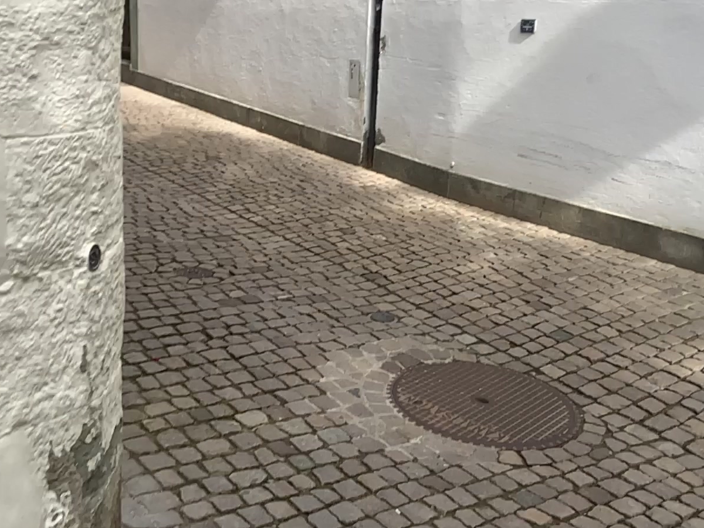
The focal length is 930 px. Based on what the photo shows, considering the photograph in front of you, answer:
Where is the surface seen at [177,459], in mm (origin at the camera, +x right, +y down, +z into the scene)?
(-531, 590, 2871)

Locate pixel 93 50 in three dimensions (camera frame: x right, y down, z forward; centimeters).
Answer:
(-53, -44, 188)

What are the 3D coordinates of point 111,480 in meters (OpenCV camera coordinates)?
(-0.56, 0.50, 2.19)

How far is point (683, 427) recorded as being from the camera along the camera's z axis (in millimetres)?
3415

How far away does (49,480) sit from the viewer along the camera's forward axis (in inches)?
80.6

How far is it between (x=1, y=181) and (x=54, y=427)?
58cm

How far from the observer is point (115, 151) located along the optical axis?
6.70ft

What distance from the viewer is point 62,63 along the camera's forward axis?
182cm

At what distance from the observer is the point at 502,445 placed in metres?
3.21

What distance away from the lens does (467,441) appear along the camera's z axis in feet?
10.5

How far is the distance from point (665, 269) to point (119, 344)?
3.53 metres

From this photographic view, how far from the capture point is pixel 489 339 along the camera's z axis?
405 centimetres

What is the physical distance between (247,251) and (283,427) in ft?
6.03

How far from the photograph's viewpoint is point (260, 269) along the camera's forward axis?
4596 mm

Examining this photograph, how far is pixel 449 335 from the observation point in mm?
4061
